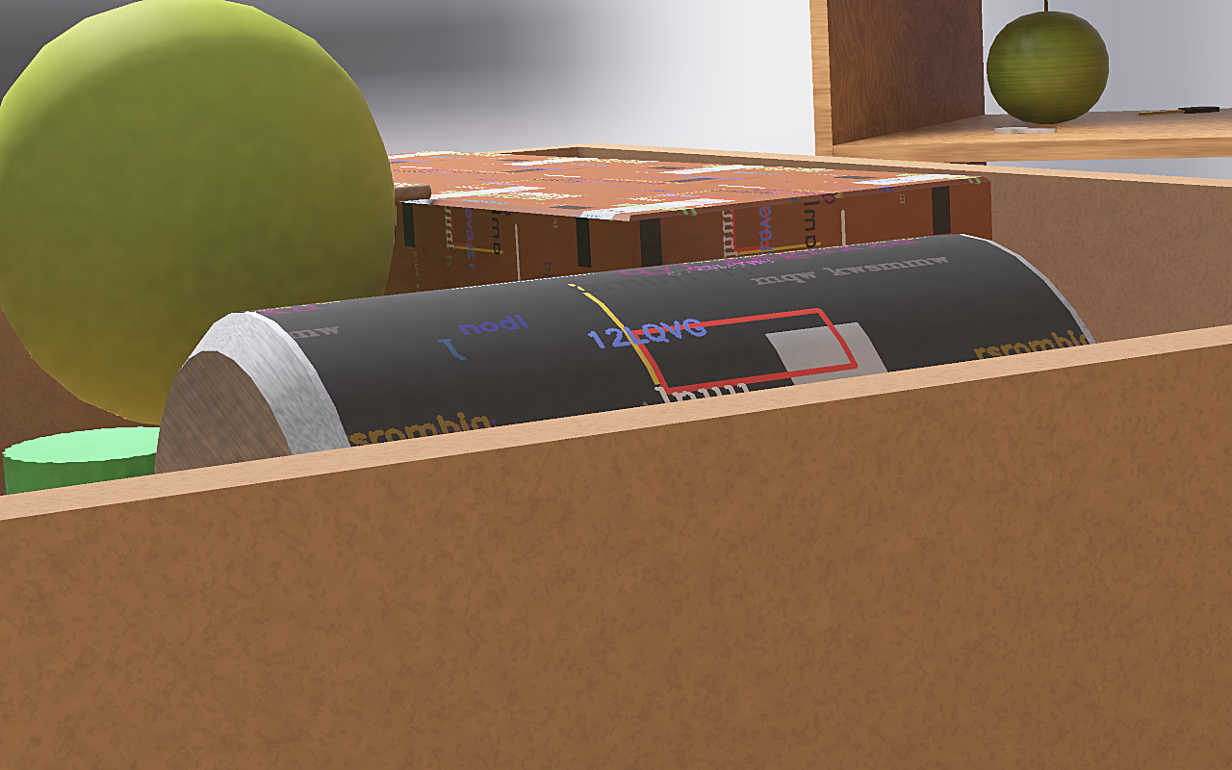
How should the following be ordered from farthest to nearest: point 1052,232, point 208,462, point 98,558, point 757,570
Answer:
point 1052,232 → point 208,462 → point 757,570 → point 98,558

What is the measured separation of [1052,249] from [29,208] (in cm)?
18.7

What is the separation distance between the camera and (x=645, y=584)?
0.211 meters

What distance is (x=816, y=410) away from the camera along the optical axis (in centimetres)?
21.7

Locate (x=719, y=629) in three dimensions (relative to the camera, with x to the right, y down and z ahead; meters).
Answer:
(0.009, 0.021, 0.215)

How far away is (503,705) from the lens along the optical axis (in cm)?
20.6

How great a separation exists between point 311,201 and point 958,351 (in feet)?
0.376

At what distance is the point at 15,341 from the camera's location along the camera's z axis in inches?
21.89

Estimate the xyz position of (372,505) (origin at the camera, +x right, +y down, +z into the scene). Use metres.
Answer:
(-0.020, 0.010, 0.198)

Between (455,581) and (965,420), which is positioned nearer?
(455,581)

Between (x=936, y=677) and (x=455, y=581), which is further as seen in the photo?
(x=936, y=677)

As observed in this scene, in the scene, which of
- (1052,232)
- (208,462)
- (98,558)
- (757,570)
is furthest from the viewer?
(1052,232)

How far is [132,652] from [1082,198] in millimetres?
285

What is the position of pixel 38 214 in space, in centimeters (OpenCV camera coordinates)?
(-8.7, -2.6, 37.0)

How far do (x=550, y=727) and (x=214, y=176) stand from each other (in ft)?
0.578

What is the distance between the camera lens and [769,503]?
0.216m

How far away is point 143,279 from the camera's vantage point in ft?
1.200

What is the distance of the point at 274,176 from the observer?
1.209 feet

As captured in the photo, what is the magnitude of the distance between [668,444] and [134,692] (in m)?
0.050

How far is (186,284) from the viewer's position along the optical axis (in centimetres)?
36.6

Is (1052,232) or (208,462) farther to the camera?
(1052,232)

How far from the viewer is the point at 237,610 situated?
194 mm
